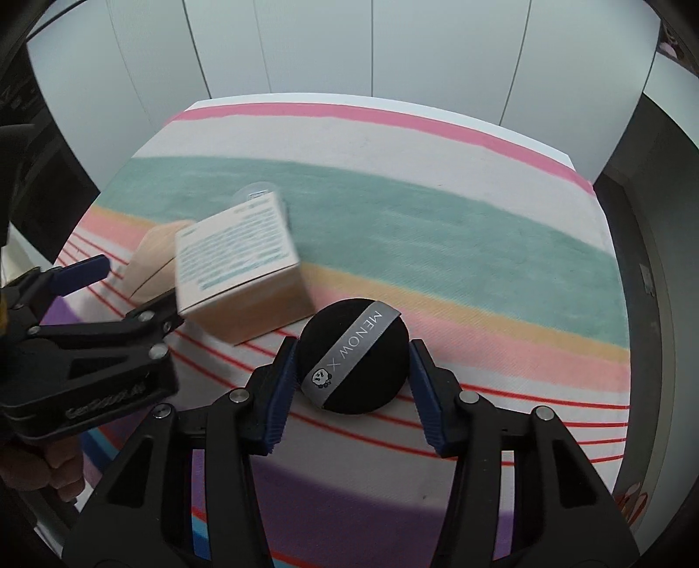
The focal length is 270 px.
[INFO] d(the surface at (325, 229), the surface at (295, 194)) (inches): 1.6
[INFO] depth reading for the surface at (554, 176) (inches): 7.8
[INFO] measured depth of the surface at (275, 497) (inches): 3.6
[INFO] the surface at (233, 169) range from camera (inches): 8.1
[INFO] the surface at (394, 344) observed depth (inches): 4.5
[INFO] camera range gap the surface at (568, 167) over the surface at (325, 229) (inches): 1.6
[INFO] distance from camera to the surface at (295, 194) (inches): 7.3
